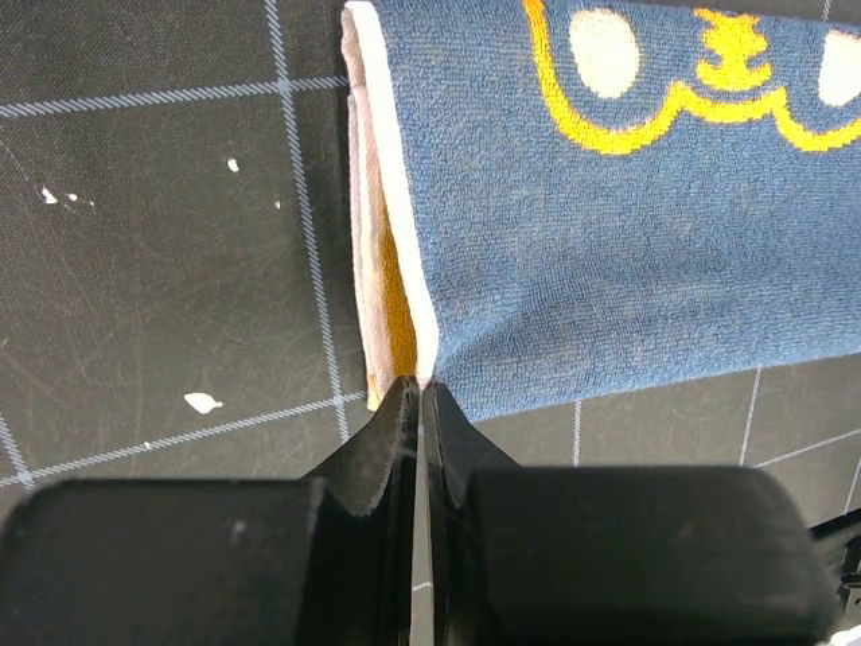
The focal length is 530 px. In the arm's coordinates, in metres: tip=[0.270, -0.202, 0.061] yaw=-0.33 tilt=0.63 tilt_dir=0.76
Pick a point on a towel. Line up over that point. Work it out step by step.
Towel: pixel (608, 191)
Spot straight below the gripper: (405, 371)
Error right in the picture ≈ 0.071 m
Error up in the picture ≈ 0.052 m
Picture right, in the arm's axes = (cos(yaw), sin(yaw)) = (cos(-0.33), sin(-0.33)) = (0.946, -0.324)
Picture up, in the arm's axes = (-sin(yaw), cos(yaw)) = (0.324, 0.946)
Move = error right · picture right + error up · picture up = 0.071 · (0.946, -0.324) + 0.052 · (0.324, 0.946) = (0.084, 0.026) m
New position = tip + move = (0.270, -0.202) + (0.084, 0.026) = (0.354, -0.176) m
Length of the move = √(0.084² + 0.026²) = 0.088 m
Lined up before the move (within 0.02 m)? 0.088 ≥ 0.02, so no
